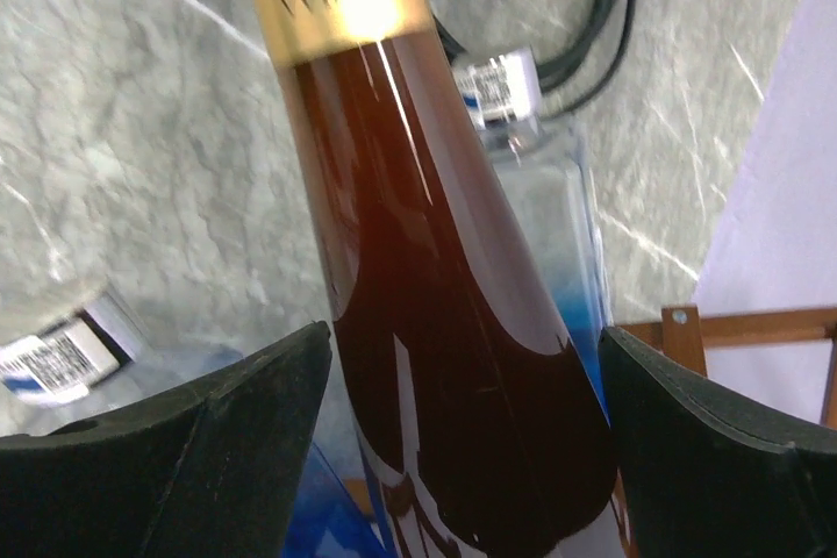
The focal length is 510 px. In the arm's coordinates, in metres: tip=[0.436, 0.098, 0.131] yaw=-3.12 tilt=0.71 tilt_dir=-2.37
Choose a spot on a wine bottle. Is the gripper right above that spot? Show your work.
Wine bottle: pixel (483, 424)
Where the gripper would land: (460, 339)
Offset right in the image ≈ -0.019 m (measured in the arm's xy plane; from this camera angle, the point appears right of the landing spot)
Offset up in the image ≈ 0.006 m (measured in the arm's xy plane; from this camera angle, the point appears below the landing spot)
Image right, in the arm's axes = (cos(yaw), sin(yaw)) = (cos(-3.12), sin(-3.12)) = (-1.000, -0.022)
Image up, in the arm's axes = (-sin(yaw), cos(yaw)) = (0.022, -1.000)
Move = offset right · image right + offset up · image up = -0.019 · (-1.000, -0.022) + 0.006 · (0.022, -1.000) = (0.019, -0.006) m
New position = tip + move = (0.436, 0.098) + (0.019, -0.006) = (0.455, 0.092) m
Length of the move = √(0.019² + (-0.006)²) = 0.01992 m
Lined up (within 0.02 m)? 0.01992 < 0.02, so yes
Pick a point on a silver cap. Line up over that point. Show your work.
Silver cap: pixel (496, 78)
Where the gripper would land: (460, 339)
Offset right in the image ≈ 0.038 m
Offset up in the image ≈ 0.070 m
Image right, in the arm's axes = (cos(yaw), sin(yaw)) = (cos(-3.12), sin(-3.12)) = (-1.000, -0.022)
Image up, in the arm's axes = (-sin(yaw), cos(yaw)) = (0.022, -1.000)
Move = offset right · image right + offset up · image up = 0.038 · (-1.000, -0.022) + 0.070 · (0.022, -1.000) = (-0.036, -0.071) m
New position = tip + move = (0.436, 0.098) + (-0.036, -0.071) = (0.400, 0.027) m
Length of the move = √((-0.036)² + (-0.071)²) = 0.080 m
Lined up already (within 0.02 m)? 0.080 ≥ 0.02, so no
